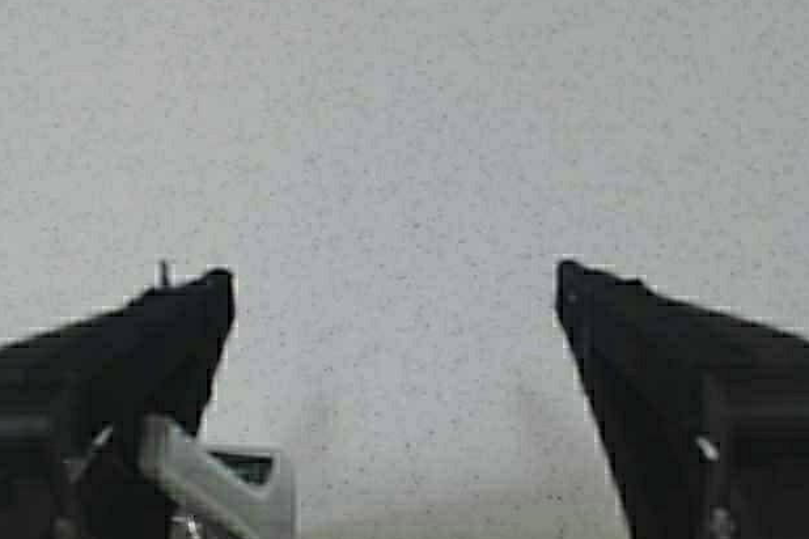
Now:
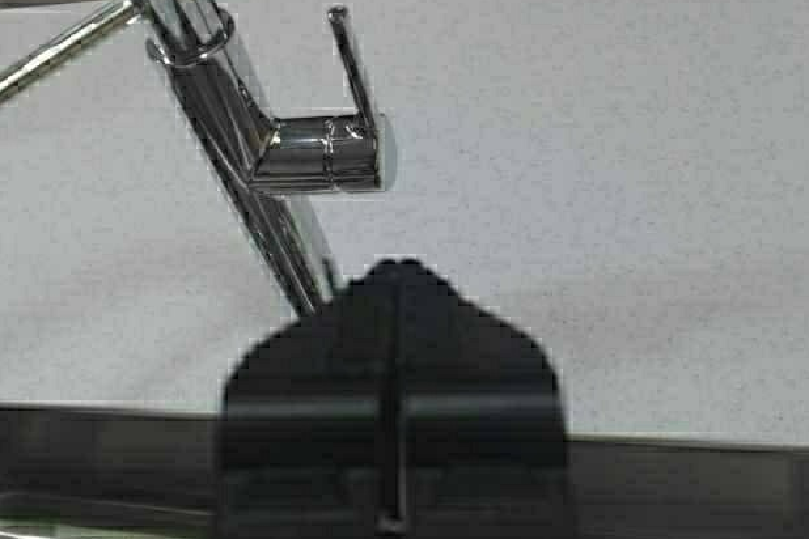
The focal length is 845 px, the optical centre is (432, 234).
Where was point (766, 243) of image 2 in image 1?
out of view
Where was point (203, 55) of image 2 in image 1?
out of view
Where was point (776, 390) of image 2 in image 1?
out of view
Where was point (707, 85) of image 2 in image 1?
[712, 126]
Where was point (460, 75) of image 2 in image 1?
[351, 103]
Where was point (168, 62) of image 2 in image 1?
out of view
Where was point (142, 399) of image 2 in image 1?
out of view
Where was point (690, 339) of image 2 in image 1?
out of view
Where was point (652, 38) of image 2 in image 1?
[629, 42]
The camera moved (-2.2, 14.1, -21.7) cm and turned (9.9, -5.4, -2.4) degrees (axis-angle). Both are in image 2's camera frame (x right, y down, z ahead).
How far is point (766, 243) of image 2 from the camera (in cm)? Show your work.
Match in image 1: out of view, so can't triangulate
Estimated depth: about 54.8 cm
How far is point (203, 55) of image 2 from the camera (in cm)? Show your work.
Match in image 1: out of view, so can't triangulate
Estimated depth: about 34.0 cm
